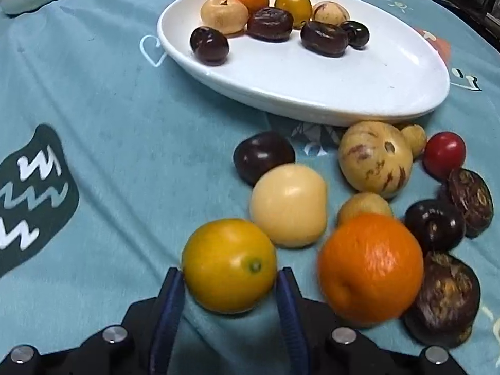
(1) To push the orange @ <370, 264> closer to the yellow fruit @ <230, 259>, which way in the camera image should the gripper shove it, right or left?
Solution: left
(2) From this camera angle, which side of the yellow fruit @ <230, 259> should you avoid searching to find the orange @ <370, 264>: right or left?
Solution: left
